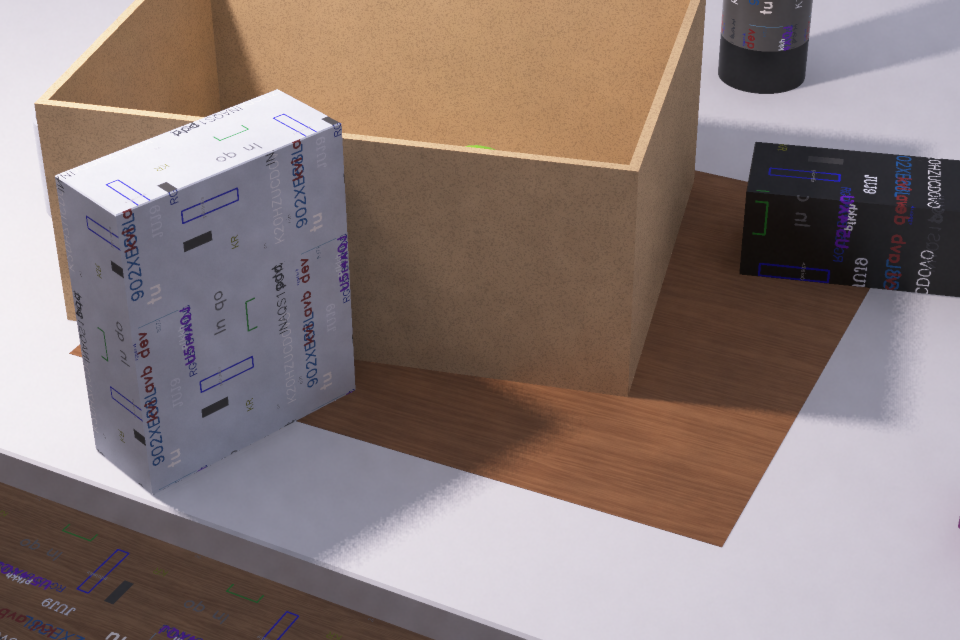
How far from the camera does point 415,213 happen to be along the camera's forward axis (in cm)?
118.9

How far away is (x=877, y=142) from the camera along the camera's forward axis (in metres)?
1.52

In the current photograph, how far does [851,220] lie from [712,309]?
116 millimetres

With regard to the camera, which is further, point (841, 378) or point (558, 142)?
point (558, 142)

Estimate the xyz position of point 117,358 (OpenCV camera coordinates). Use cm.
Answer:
(-21.6, 2.3, 110.4)

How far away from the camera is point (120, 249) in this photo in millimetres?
1045

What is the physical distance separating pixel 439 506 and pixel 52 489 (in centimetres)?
25.1

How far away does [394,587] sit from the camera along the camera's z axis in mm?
1073

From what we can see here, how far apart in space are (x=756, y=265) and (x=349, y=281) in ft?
1.07

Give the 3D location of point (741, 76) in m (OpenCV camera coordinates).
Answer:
(0.225, -0.209, 1.595)

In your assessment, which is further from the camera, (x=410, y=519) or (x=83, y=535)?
(x=83, y=535)

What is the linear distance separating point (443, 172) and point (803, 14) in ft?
1.72

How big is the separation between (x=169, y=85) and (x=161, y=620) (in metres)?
0.81

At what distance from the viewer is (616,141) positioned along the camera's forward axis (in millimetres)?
1459

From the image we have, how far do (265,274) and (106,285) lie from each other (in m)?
0.10

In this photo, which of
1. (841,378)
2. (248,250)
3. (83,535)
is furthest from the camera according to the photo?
(83,535)

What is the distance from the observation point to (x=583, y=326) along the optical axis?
3.952ft

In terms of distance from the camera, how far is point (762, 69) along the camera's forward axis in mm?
1584

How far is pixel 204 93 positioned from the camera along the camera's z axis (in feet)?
4.89

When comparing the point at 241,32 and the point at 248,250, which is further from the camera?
the point at 241,32

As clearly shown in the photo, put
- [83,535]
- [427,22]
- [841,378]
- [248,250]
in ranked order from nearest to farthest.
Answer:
[248,250] → [841,378] → [427,22] → [83,535]

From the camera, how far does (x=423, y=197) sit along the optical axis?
1.18 m

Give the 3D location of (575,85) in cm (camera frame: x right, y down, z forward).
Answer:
(7.4, -18.2, 144.1)
